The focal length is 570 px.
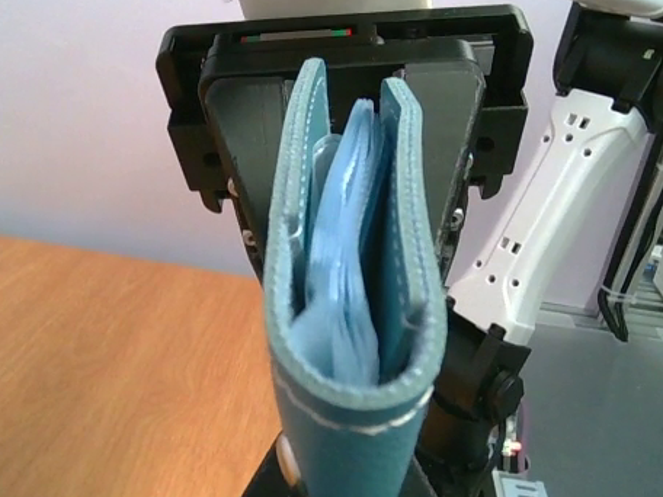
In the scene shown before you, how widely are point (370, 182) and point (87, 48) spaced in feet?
2.393

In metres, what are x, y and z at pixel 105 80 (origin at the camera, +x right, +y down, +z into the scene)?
(-0.281, -0.209, 0.709)

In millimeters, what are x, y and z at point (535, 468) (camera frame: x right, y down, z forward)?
(188, 203, 517)

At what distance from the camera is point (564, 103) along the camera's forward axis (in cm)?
42.7

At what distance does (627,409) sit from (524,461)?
0.568 feet

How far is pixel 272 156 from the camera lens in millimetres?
130

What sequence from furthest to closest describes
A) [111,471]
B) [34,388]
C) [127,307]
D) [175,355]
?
1. [127,307]
2. [175,355]
3. [34,388]
4. [111,471]

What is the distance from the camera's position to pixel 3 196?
2.583ft

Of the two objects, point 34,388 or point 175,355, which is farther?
point 175,355

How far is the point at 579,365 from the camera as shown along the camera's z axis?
0.673m

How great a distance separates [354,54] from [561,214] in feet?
1.068

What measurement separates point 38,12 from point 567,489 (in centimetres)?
77.2

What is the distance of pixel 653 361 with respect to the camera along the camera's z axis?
2.306 ft

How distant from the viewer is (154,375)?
566 millimetres

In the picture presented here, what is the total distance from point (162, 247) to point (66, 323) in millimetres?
197

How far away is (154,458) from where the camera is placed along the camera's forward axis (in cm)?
47.5

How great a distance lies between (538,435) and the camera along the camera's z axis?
1.831 feet

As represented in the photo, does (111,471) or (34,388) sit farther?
(34,388)

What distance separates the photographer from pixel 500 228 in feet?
1.472

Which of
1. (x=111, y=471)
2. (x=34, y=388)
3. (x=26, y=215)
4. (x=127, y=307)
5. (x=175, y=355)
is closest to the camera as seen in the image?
(x=111, y=471)

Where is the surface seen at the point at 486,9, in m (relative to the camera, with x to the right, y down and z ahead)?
(0.041, -0.064, 0.152)

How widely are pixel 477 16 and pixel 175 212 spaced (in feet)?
2.190

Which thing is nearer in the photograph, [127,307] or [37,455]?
[37,455]
